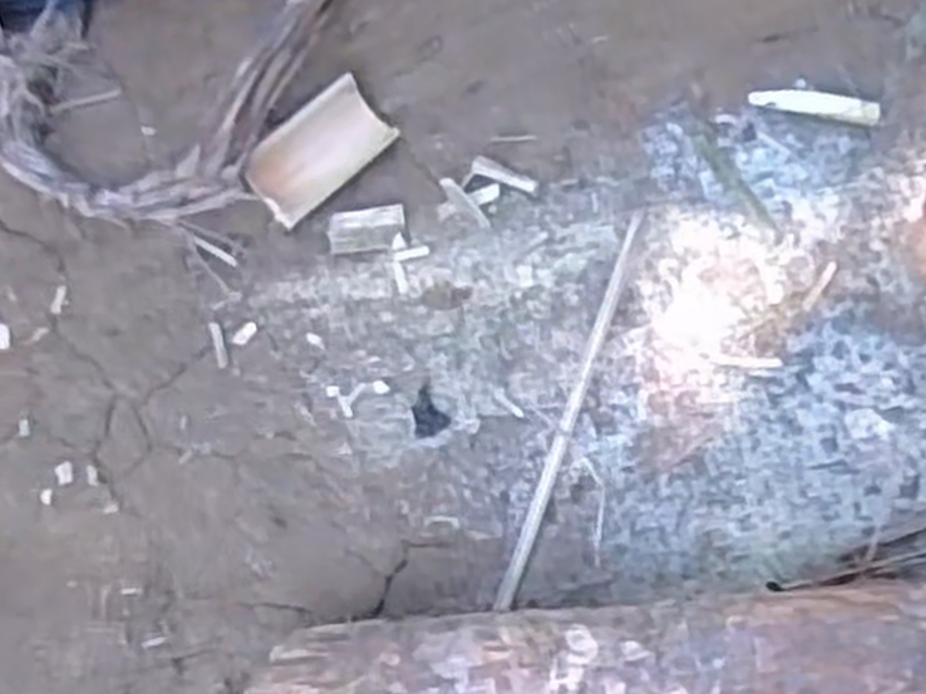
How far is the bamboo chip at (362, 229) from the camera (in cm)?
60.6
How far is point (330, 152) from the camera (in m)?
0.596
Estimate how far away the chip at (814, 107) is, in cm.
61.9
